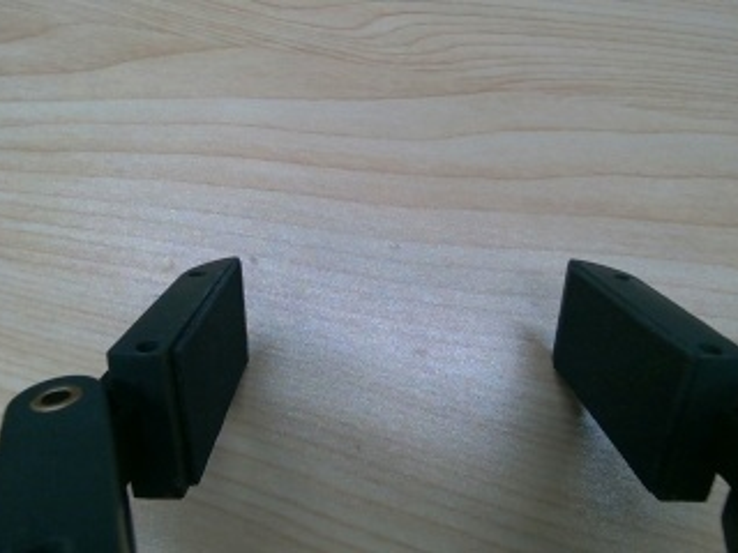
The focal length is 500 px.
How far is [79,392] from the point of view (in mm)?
62

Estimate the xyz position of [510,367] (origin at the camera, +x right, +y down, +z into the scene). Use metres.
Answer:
(0.030, 0.019, 0.108)

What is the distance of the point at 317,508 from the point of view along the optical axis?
94 mm

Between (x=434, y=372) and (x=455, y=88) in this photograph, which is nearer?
(x=434, y=372)

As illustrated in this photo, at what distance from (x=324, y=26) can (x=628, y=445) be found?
0.472ft

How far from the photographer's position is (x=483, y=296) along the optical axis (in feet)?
0.38

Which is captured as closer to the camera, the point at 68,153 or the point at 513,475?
the point at 513,475

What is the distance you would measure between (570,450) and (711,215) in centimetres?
7.5

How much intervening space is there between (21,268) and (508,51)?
14.7cm

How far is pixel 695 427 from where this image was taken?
6.6cm

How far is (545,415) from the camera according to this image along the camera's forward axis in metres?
0.10

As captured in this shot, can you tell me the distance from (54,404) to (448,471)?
6.9 centimetres

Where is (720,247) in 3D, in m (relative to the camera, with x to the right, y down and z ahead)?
(0.087, -0.007, 0.124)

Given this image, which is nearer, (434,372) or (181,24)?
(434,372)

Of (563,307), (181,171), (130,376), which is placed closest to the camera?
(130,376)

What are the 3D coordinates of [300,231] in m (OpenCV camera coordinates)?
(-0.017, -0.011, 0.122)

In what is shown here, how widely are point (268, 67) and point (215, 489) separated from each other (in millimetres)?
116

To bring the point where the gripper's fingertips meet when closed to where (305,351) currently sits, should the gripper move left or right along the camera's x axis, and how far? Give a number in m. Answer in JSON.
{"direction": "left", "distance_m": 0.021}

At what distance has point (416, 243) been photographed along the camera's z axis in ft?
0.40

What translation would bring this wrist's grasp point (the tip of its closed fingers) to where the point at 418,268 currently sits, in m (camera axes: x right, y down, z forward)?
(0.005, -0.008, 0.006)

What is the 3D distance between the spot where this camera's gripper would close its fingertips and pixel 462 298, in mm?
15

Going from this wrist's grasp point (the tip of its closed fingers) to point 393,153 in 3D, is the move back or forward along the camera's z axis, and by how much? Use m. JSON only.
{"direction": "forward", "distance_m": 0.022}

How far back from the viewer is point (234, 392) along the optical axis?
99 millimetres

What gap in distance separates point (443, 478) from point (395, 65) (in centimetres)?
11.6

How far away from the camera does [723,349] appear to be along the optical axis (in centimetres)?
6.5

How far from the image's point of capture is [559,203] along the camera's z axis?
0.423 ft

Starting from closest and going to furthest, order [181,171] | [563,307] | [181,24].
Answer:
[563,307]
[181,171]
[181,24]
